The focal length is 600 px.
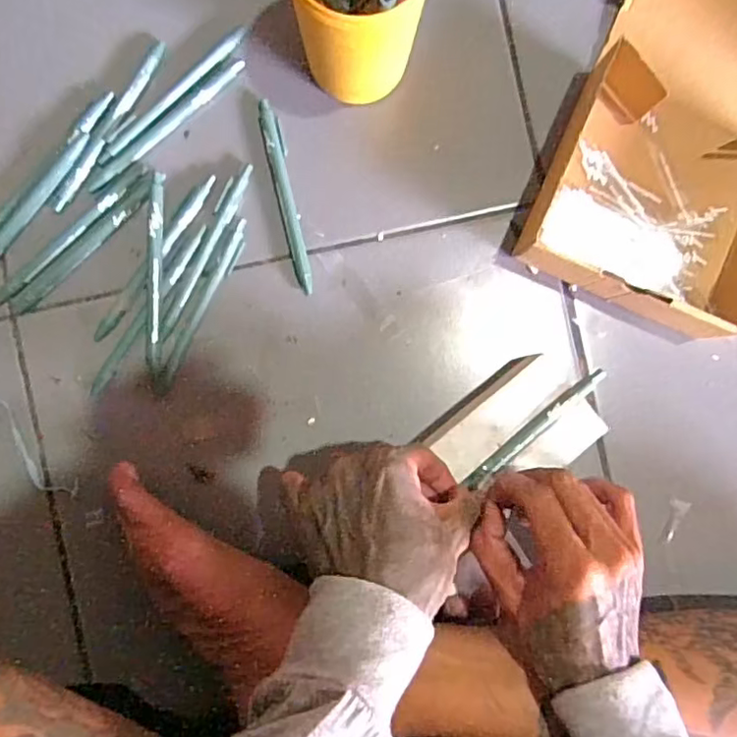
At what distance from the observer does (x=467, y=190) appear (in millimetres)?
451

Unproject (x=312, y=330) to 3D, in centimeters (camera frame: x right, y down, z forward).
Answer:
(-4.1, -2.8, 44.6)

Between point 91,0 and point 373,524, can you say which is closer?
point 373,524

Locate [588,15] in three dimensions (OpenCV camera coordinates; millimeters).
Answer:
(168, -270, 460)

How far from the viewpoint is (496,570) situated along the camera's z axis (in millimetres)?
359

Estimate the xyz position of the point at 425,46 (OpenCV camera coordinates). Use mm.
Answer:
(42, -240, 450)

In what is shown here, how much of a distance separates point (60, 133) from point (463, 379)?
0.348 meters

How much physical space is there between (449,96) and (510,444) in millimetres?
262

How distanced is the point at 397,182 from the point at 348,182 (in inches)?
1.45

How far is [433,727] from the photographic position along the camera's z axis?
36.2 centimetres

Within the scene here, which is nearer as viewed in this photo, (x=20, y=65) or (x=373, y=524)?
(x=373, y=524)

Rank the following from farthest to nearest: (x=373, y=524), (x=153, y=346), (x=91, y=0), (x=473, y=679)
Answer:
1. (x=91, y=0)
2. (x=153, y=346)
3. (x=473, y=679)
4. (x=373, y=524)

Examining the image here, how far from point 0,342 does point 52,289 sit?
0.054 meters

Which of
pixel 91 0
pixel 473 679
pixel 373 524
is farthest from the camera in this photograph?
pixel 91 0

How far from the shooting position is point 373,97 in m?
0.445

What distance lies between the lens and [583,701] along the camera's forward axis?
32.7 cm

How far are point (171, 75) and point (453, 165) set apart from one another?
0.218 meters

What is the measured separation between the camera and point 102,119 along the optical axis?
43.2 centimetres

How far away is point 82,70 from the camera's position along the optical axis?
19.29 inches

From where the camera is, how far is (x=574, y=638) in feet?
1.057

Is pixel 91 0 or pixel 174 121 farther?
pixel 91 0

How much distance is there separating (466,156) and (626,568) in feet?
0.994

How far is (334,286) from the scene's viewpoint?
0.447 meters
